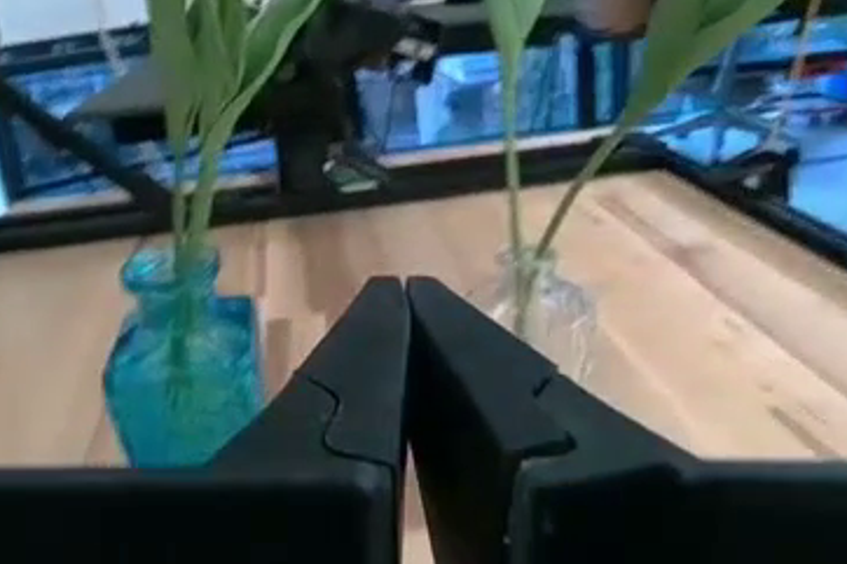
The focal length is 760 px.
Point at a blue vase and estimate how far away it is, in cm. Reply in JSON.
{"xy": [181, 377], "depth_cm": 32.7}
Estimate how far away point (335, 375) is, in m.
0.074
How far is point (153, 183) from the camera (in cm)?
77.8
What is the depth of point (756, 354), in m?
0.449
